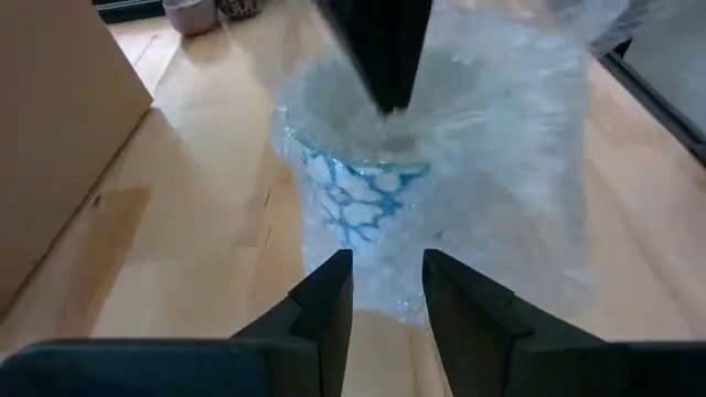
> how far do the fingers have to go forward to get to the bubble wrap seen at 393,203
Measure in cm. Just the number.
3.0
